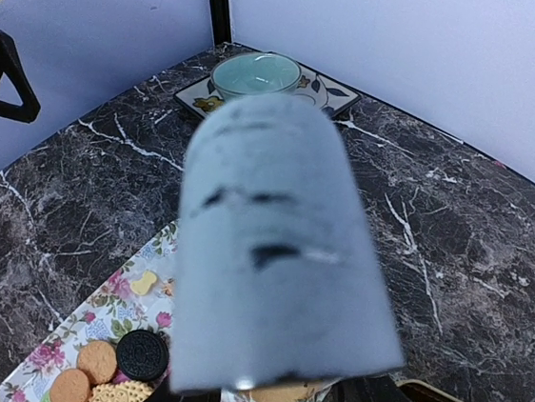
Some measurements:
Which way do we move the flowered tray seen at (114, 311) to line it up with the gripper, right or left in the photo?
Right.
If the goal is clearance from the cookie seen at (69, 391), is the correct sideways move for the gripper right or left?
Right.
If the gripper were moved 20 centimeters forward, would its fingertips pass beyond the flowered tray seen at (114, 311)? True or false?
True.
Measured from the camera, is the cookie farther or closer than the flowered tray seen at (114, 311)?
Closer.
